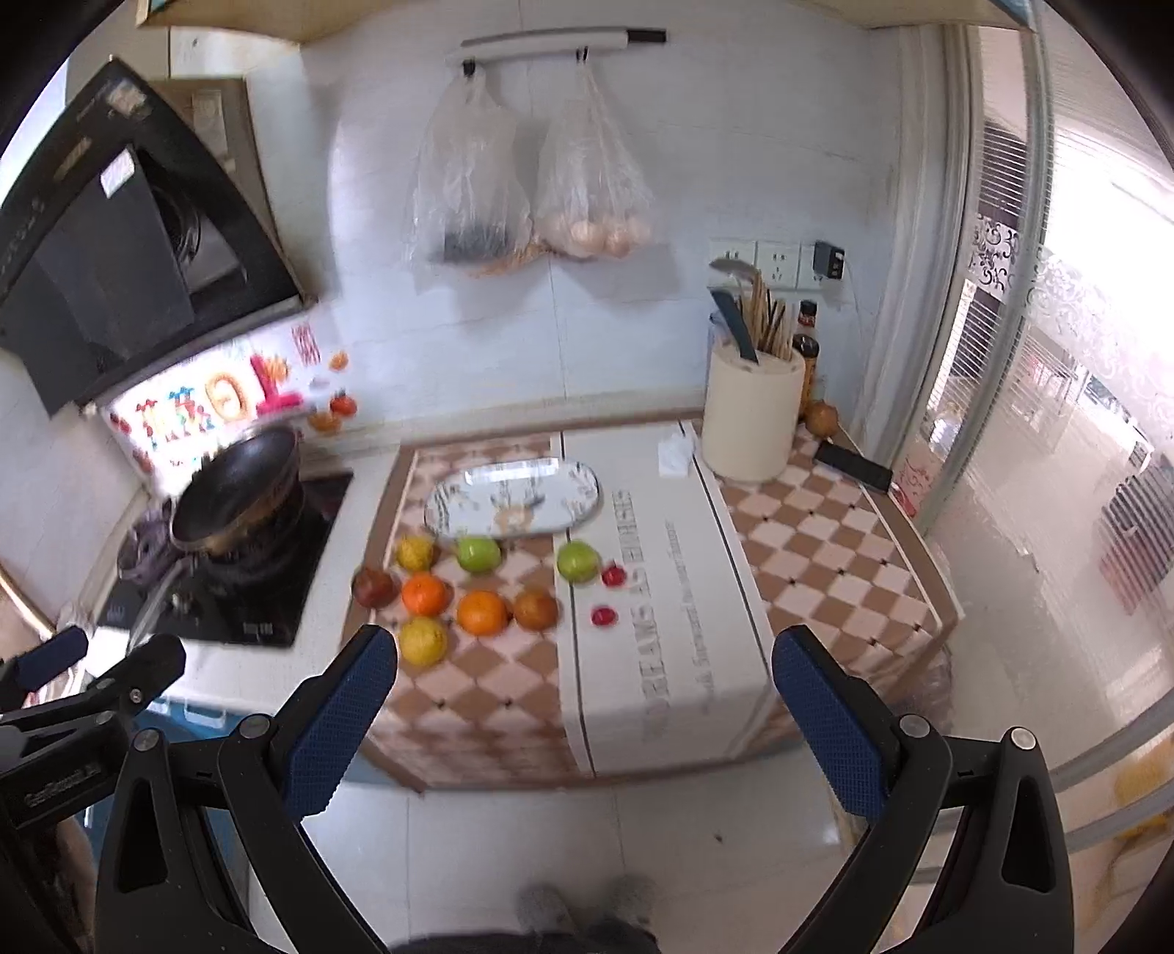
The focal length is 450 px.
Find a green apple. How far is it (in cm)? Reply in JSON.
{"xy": [478, 555], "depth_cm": 60.0}
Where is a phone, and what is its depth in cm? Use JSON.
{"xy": [841, 459], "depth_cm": 72.8}
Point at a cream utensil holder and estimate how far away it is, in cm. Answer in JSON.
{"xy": [752, 402], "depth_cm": 61.5}
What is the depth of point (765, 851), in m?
0.846
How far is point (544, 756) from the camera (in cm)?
55.7
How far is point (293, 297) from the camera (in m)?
0.554
